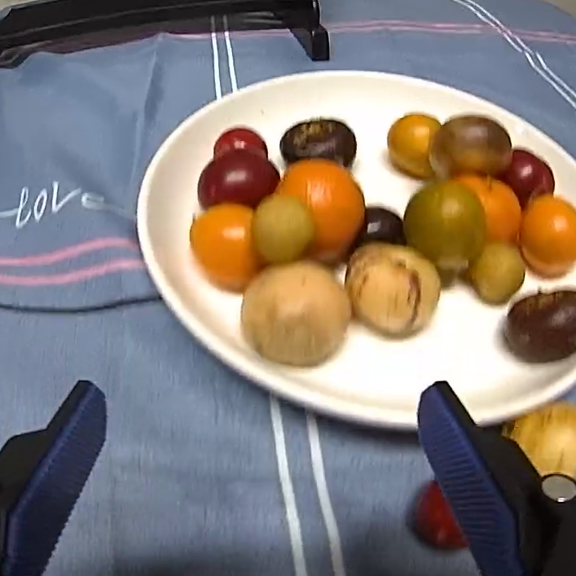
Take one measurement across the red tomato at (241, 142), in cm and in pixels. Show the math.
Real size ≈ 2.8 cm
Edge pixels: (215, 142), (265, 142)
Size in pixels = 265 − 215 = 50 px
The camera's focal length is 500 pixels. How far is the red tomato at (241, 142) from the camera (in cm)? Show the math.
Distance from the camera = focal length × real size / size in pixels = 500 × 2.8 / 50 = 28.0 cm
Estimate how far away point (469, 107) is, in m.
0.311
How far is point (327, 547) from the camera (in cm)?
15.5
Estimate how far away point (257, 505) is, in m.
0.167
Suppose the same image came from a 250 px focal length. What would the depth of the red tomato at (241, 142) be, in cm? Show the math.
Distance from the camera = focal length × real size / size in pixels = 250 × 2.8 / 50 = 14.0 cm
